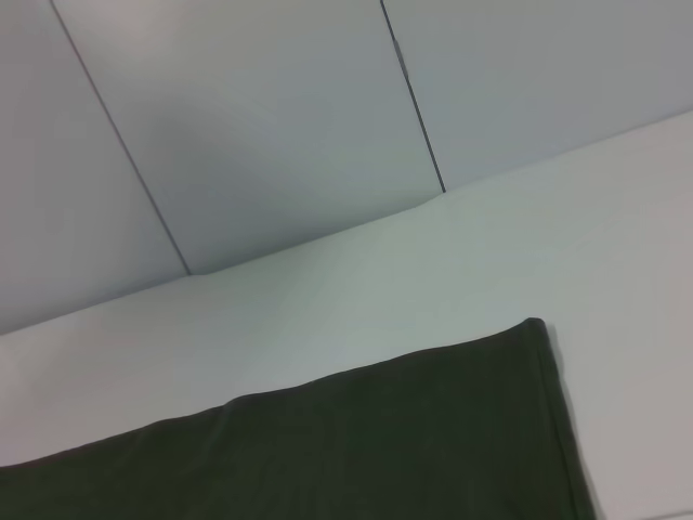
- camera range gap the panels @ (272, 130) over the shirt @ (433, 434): 41.6 centimeters
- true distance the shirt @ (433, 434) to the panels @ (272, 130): 52.2 centimeters
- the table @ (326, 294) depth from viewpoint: 69.6 centimeters
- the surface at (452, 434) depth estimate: 40.8 centimeters
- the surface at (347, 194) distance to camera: 84.5 centimeters
